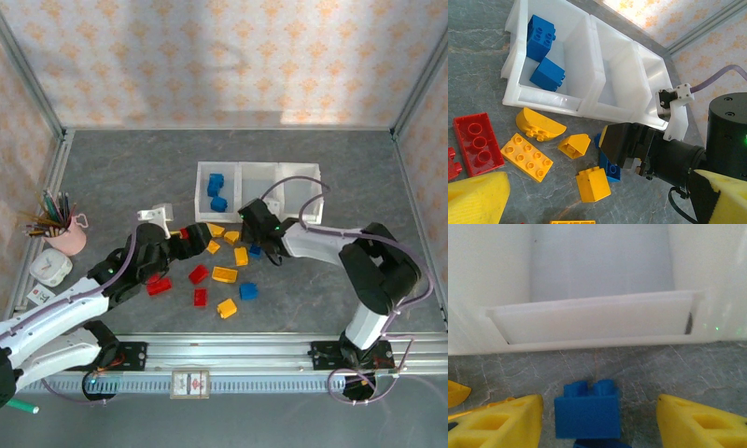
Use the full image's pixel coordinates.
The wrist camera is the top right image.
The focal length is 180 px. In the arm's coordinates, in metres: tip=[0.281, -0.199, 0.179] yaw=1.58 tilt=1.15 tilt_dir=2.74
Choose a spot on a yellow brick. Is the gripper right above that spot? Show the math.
Yellow brick: at (593, 184)
Going straight down, the gripper lands at: (500, 201)
Offset right in the image ≈ 0.105 m
Offset up in the image ≈ 0.025 m
Image right, in the arm's axes = (cos(yaw), sin(yaw)) = (cos(1.58), sin(1.58)) = (-0.009, 1.000)
Image up, in the arm's axes = (-sin(yaw), cos(yaw)) = (-1.000, -0.009)
Move = offset right × image right + offset up × image up = 0.105 × (-0.009, 1.000) + 0.025 × (-1.000, -0.009) = (-0.026, 0.105) m
New position = tip + move = (0.281, -0.199) + (-0.026, 0.105) = (0.255, -0.094) m
Length of the move = √((-0.026)² + 0.105²) = 0.108 m
Lined up (within 0.02 m)? 0.108 ≥ 0.02, so no
